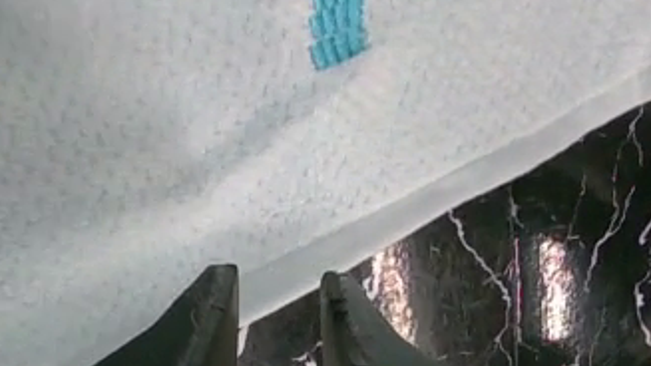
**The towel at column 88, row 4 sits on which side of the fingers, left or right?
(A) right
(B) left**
B

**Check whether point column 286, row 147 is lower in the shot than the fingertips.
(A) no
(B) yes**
A

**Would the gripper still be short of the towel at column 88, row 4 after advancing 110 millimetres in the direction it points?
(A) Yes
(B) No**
B

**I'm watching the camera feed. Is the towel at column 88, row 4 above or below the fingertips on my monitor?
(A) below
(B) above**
B

